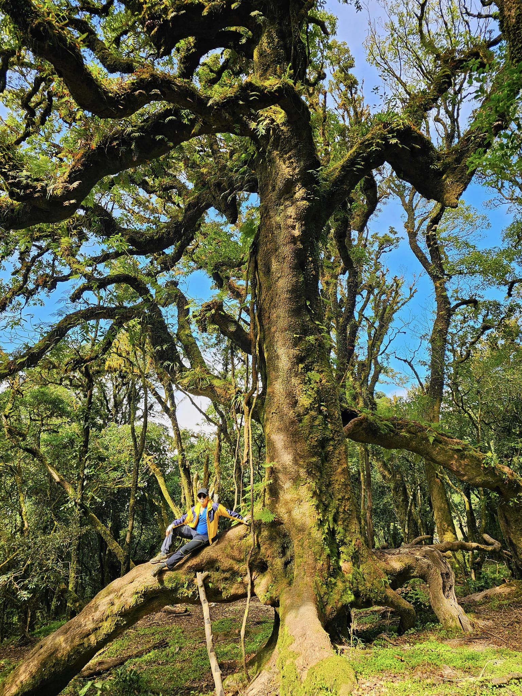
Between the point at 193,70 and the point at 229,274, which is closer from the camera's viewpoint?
the point at 193,70

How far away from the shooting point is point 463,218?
13.2 m

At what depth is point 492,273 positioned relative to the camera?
11461 millimetres

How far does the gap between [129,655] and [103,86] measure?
9133 millimetres

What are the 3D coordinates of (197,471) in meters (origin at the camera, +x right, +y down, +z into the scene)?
(-2.50, 4.87, 15.07)

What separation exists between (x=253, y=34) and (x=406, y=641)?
9994 mm

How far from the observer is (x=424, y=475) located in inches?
617

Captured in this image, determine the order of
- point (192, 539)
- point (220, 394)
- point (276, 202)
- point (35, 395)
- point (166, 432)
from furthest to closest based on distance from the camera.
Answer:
point (166, 432) > point (35, 395) > point (220, 394) > point (276, 202) > point (192, 539)

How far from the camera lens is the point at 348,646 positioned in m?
3.96

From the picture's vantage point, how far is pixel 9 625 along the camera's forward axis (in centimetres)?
1137

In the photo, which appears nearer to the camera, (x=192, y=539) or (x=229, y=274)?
(x=192, y=539)

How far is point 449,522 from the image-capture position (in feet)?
31.1

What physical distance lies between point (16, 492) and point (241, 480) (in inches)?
347

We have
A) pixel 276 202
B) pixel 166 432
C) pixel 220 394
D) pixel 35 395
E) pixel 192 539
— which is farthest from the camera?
pixel 166 432

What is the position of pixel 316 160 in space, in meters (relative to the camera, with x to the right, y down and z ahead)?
(0.90, -3.06, 6.25)

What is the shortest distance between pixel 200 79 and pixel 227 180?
339 cm

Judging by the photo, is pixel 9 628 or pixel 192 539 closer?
pixel 192 539

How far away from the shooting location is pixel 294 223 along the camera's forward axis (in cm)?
581

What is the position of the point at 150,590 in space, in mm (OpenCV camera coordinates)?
(-1363, 3002, 4723)

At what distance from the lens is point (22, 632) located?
33.9 feet

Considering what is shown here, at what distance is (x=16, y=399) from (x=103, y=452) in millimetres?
3112

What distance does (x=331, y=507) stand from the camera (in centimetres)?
462

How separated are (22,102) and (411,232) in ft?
40.1
